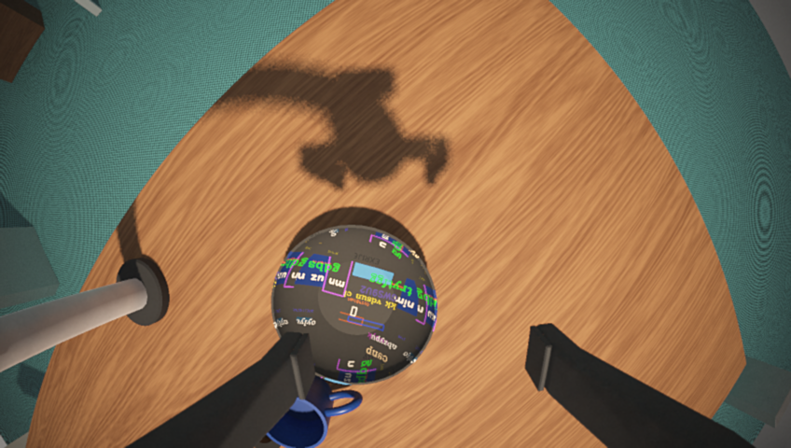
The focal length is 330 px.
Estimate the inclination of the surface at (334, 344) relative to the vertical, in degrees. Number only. 51
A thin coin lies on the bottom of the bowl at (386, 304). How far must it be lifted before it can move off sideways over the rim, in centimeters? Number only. 4.6
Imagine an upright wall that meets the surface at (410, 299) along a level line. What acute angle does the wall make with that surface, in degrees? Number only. 49
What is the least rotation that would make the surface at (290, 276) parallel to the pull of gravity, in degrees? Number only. 35
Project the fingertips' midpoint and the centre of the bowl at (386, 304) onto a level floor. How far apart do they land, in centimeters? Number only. 5.7
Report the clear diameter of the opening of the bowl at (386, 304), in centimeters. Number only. 15.9
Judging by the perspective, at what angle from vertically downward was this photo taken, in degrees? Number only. 3
